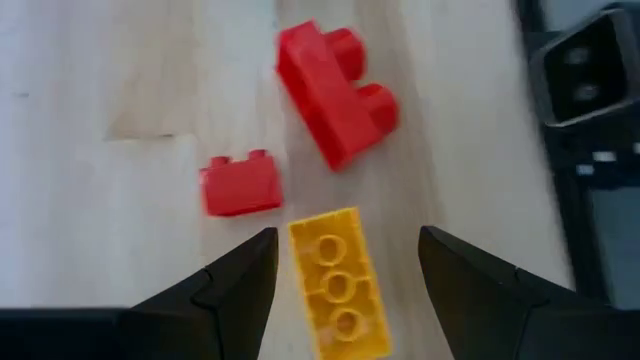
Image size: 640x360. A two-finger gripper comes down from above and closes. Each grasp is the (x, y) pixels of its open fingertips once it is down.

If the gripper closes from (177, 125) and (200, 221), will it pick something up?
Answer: No

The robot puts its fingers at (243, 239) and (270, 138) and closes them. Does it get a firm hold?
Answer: Yes

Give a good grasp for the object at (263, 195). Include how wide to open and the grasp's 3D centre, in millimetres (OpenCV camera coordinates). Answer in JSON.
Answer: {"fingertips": [[238, 138], [256, 236]], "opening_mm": 48, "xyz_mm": [-36, 2, 154]}

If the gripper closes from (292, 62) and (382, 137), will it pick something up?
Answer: No

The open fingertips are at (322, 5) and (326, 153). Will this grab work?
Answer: No

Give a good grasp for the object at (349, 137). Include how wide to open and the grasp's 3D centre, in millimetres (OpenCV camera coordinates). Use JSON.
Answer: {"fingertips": [[284, 125], [386, 75]], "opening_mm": 60, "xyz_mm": [7, -42, 163]}

